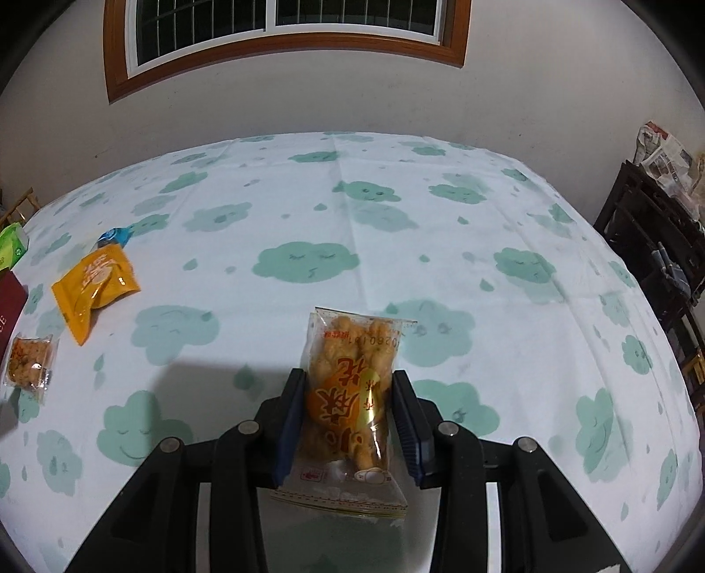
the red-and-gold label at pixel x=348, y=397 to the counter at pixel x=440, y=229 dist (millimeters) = 177
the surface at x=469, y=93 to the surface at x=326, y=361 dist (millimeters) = 1256
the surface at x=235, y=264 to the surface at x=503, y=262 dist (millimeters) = 213
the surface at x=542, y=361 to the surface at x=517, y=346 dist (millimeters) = 23
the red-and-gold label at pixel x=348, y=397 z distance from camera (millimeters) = 100
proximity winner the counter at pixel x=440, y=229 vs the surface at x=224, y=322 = surface at x=224, y=322
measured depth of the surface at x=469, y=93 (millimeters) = 796
